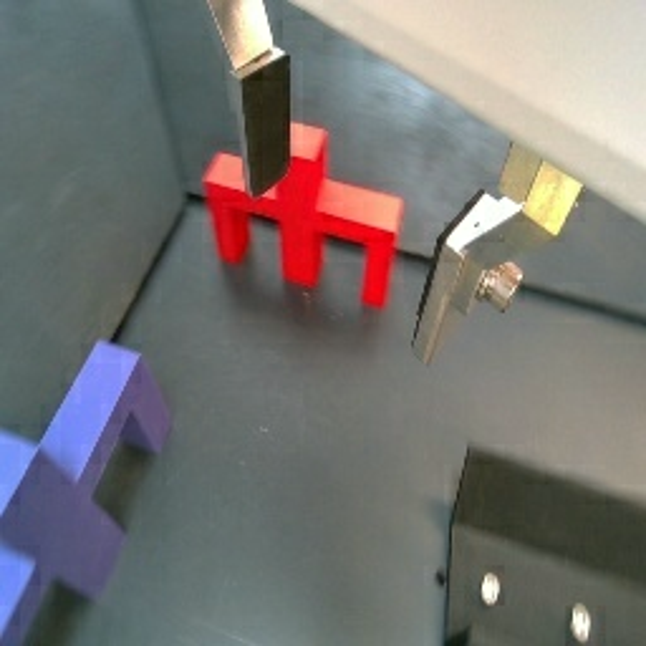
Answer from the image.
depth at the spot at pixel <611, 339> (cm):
33
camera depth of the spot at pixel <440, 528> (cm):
26
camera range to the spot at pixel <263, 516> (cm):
26
